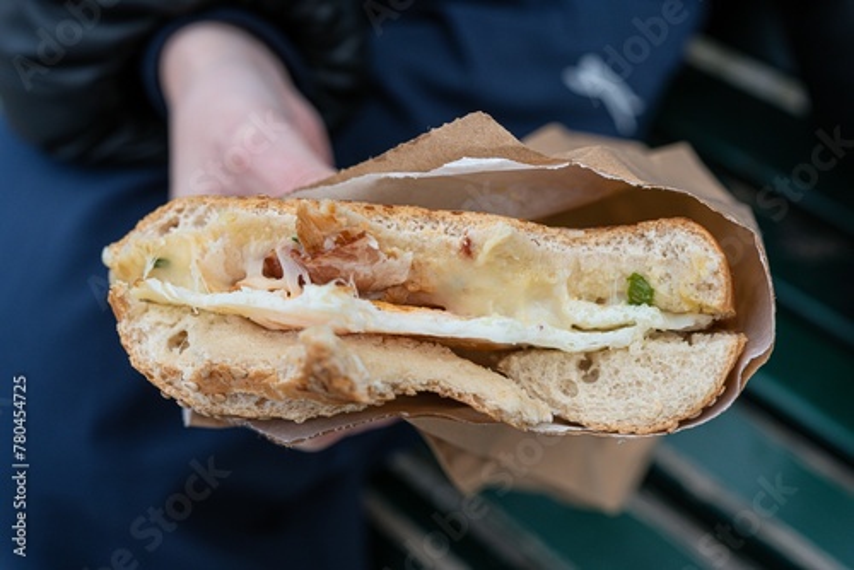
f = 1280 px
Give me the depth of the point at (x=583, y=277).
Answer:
23 centimetres from the camera.
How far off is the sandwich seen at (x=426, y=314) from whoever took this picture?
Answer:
Looks like 22 centimetres.
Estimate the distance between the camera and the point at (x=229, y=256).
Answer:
About 23 centimetres from the camera.
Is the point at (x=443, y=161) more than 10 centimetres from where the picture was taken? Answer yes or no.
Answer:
yes
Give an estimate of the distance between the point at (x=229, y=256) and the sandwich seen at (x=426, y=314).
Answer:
The distance is about 4 centimetres.
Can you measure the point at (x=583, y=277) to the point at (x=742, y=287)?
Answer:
Close to 3 centimetres.
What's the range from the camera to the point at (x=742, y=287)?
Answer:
I'd estimate 24 centimetres.
